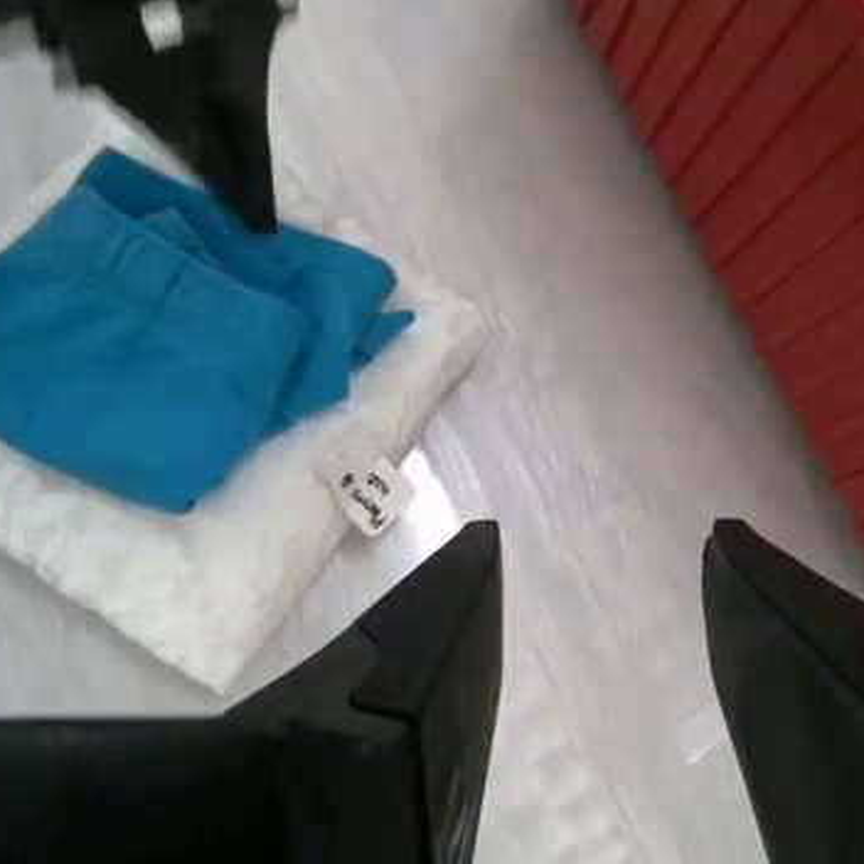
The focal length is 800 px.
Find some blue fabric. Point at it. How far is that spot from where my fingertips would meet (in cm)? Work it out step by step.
Where the fingertips would meet: at (598, 560), depth ≈ 10.9 cm
Blue fabric: at (156, 333), depth ≈ 38.0 cm
Forward = object depth − fingertip depth = 38.0 − 10.9 = 27.1 cm
Right of the fingertips ≈ -18.5 cm
Down from the fingertips ≈ -6.2 cm
Straight-line distance = √(forward² + right² + down²) = √(27.1² + (-18.5)² + (-6.2)²) = 33.4 cm
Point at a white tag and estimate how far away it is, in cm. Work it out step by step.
Location: (375, 493)
Opposite edges: (336, 456), (397, 516)
Size in pixels = √((397 − 336)² + (516 − 456)²) = 86 px
Actual size ≈ 4.7 cm
Distance = focal length × actual size / size in pixels = 800 × 4.7 / 86 = 43.7 cm
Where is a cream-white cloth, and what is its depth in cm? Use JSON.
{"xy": [193, 579], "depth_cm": 40.1}
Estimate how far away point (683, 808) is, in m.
0.442
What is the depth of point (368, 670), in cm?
6.6
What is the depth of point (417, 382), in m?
0.459
